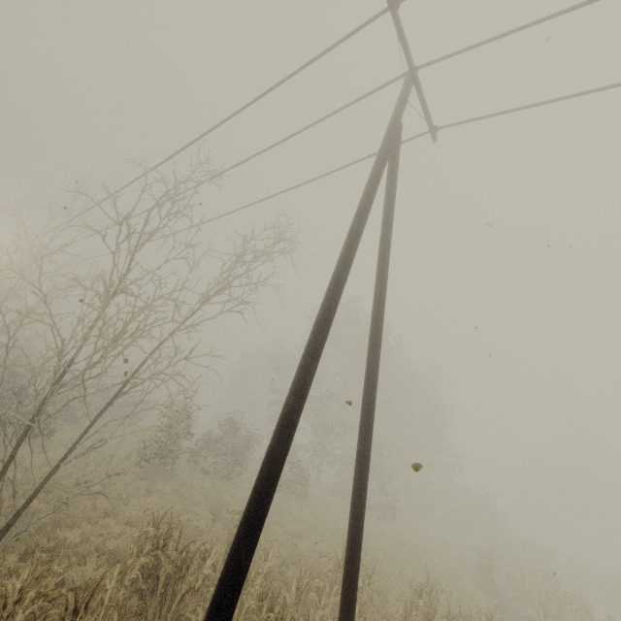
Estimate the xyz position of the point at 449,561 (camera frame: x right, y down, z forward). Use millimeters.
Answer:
(7876, 14187, 17562)

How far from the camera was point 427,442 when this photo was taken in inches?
1245

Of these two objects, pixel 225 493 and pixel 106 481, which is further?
pixel 225 493

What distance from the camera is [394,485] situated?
30000 millimetres

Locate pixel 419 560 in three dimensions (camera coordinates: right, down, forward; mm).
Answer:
(5603, 12825, 15938)

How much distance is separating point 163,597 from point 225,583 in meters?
5.24

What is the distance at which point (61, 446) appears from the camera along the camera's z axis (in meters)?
15.4

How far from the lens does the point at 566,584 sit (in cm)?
2367

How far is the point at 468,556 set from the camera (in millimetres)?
22250

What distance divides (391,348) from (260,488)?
1041 inches

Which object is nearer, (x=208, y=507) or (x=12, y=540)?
(x=12, y=540)

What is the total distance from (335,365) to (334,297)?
3019 cm

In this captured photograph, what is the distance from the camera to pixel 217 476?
733 inches

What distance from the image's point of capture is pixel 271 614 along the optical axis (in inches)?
225

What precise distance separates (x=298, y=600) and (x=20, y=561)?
6.56m

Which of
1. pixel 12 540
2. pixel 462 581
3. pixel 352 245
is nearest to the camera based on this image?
pixel 352 245

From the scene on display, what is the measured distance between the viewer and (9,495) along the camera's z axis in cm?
930

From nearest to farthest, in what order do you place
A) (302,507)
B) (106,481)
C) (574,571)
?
(106,481), (302,507), (574,571)

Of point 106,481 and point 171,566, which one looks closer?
point 171,566

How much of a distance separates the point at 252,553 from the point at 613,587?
103 feet
